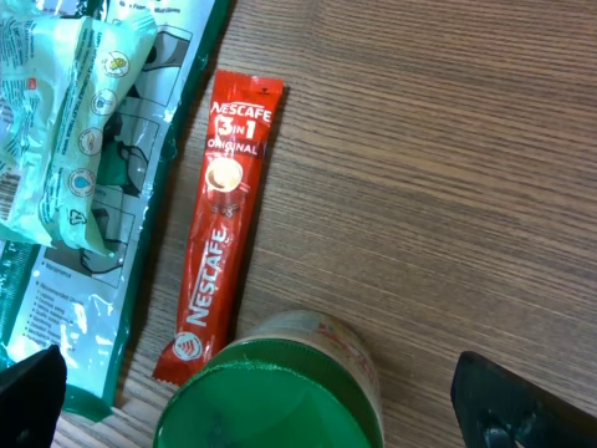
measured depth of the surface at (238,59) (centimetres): 20.1
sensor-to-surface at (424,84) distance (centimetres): 18.6
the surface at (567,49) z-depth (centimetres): 17.7
